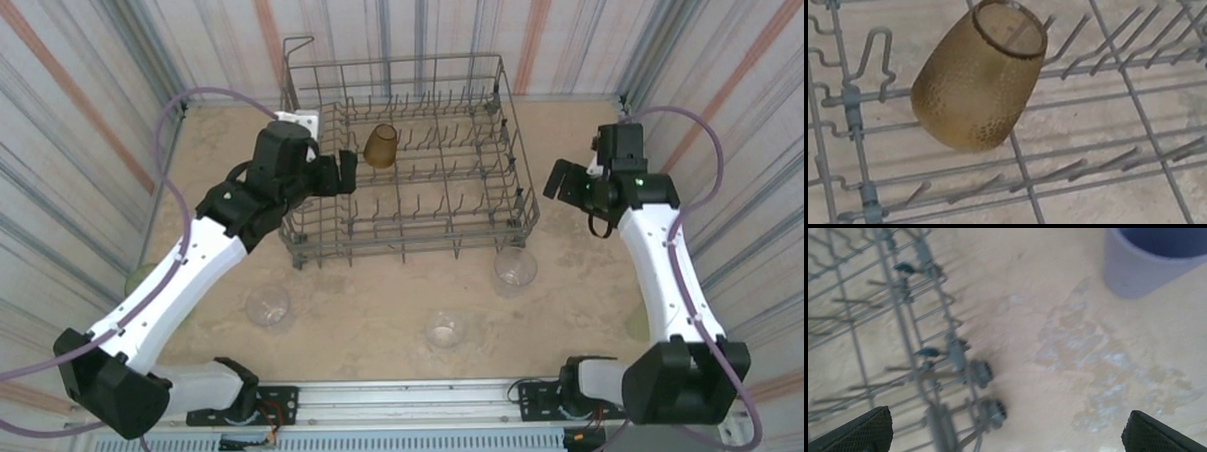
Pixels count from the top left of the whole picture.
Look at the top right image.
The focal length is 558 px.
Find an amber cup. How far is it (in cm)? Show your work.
Position in the image: (978, 73)
Endpoints: (942, 141), (1022, 7)
Size in the image = sqrt((1022 - 942)^2 + (141 - 7)^2) = 156 px
Physical size: about 9.8 cm
Depth = focal length * physical size / size in the image = 558 * 9.8 / 156 = 35.1 cm
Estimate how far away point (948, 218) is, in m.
0.398
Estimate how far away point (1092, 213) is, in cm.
42.2
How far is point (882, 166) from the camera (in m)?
0.408
